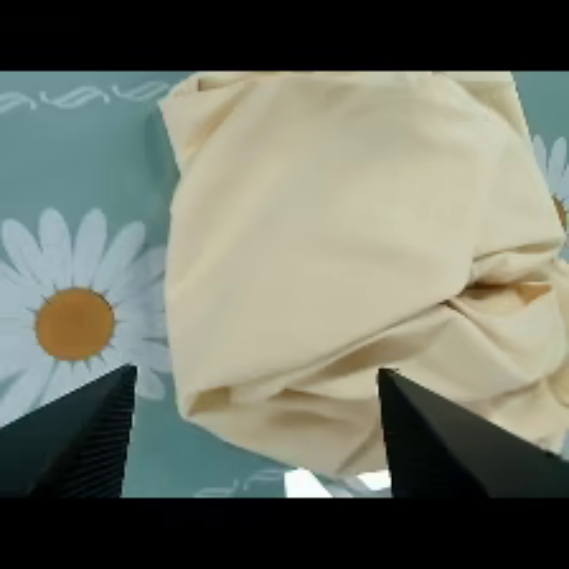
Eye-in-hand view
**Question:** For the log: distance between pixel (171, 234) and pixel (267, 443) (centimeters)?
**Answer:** ~12.2 cm

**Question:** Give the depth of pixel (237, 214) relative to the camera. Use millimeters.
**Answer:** 313 mm, roughly.

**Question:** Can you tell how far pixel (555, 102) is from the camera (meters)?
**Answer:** The depth is 0.412 m.

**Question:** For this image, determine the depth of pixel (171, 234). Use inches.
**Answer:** Roughly 12.2 in from the viewpoint.

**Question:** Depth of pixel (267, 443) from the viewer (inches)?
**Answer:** Close to 12.9 in.

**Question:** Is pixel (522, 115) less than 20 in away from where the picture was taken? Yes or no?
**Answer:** Yes.

